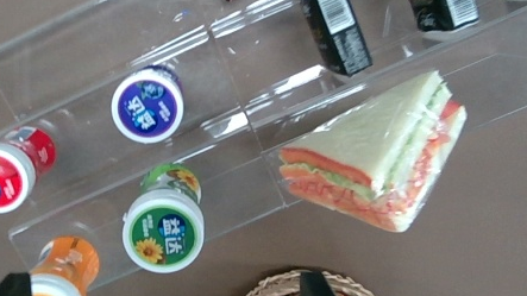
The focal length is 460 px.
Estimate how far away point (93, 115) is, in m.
0.527
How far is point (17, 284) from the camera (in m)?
0.130
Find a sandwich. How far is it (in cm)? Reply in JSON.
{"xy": [369, 165], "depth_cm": 28.2}
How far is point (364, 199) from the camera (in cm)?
29.0
